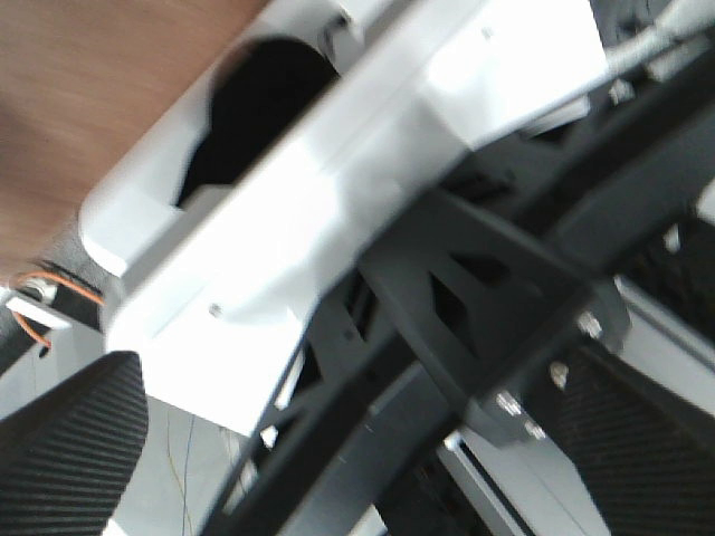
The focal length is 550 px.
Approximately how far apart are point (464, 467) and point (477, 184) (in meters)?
0.207

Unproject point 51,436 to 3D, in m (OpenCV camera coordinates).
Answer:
(-0.046, 0.029, 0.085)

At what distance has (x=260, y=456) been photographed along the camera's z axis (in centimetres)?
38.0

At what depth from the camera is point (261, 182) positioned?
41.0cm

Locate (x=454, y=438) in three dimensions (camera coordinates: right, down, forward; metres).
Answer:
(0.071, 0.140, 0.400)

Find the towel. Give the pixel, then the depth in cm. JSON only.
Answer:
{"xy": [101, 99], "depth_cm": 14.6}

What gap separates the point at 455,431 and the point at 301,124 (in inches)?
9.58

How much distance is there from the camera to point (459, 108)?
435 millimetres

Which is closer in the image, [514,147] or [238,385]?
[514,147]

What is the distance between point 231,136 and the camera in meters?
0.462

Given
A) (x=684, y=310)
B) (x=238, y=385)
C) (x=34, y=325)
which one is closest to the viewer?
(x=684, y=310)

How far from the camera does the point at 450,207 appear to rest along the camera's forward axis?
389 mm

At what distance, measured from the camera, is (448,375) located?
27.4 centimetres

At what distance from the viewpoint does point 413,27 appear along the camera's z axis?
1.271 feet

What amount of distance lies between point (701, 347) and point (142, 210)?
0.467m

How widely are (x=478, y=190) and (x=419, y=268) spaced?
8.3 centimetres

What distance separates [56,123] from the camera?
14.4 centimetres

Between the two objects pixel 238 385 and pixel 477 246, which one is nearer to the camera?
pixel 477 246
